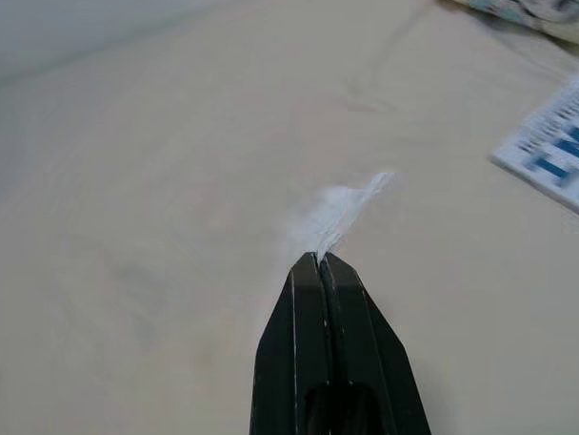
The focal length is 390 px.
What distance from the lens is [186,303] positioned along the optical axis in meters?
0.416

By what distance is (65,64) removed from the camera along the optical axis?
925 millimetres

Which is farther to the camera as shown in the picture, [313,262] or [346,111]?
[346,111]

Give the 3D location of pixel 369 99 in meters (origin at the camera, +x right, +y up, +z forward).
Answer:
(0.111, 0.163, 0.527)

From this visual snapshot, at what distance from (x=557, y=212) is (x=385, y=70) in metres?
0.312

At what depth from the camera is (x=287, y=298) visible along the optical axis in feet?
0.281

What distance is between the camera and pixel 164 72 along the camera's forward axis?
30.98 inches

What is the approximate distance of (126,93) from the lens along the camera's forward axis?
79.1 cm

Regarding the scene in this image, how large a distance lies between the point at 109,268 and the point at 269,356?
1.551 ft

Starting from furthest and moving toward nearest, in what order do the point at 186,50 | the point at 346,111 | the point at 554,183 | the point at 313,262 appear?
the point at 186,50 → the point at 346,111 → the point at 554,183 → the point at 313,262

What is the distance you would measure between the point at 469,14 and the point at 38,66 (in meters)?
0.985

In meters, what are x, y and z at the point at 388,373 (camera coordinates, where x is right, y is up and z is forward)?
(0.018, -0.028, 0.069)

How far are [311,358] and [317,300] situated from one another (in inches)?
0.58

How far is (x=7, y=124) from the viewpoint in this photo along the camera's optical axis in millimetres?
854

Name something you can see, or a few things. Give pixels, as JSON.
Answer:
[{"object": "thin white scrap", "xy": [348, 203]}]

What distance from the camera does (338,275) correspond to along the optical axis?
0.090 metres

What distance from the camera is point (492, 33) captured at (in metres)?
0.530

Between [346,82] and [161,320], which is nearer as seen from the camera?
[161,320]
